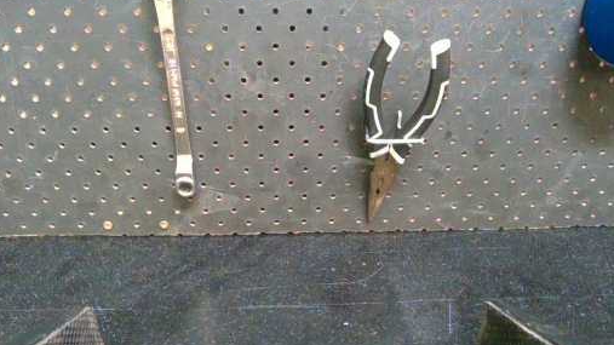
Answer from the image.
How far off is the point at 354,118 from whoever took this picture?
roughly 337 millimetres
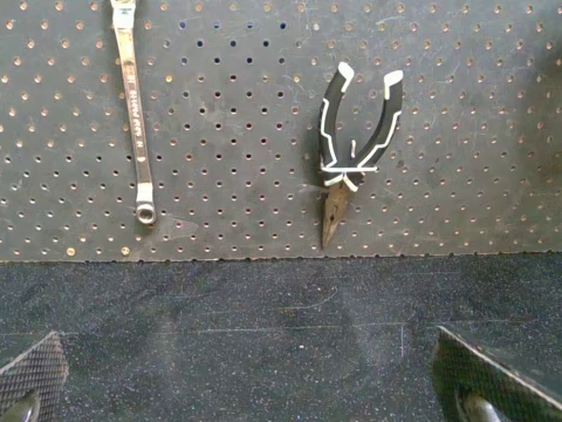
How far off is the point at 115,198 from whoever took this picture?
roughly 330 millimetres
